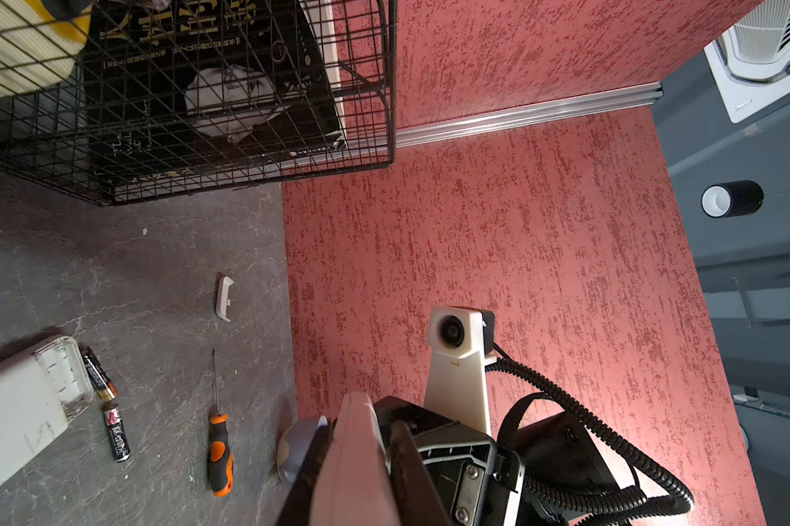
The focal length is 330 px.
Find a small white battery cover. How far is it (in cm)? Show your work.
Location: (224, 298)
Edge pixels: (222, 319), (226, 275)
Size in the image = sqrt((226 - 222)^2 + (319 - 275)^2) = 44 px
Physical size ≈ 5.7 cm
Distance = focal length * physical size / size in the image = 330 * 5.7 / 44 = 42.8 cm
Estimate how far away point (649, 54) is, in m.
0.672
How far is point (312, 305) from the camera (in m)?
0.814
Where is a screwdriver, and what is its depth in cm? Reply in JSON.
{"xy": [219, 450], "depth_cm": 37.9}
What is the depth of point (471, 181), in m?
0.823
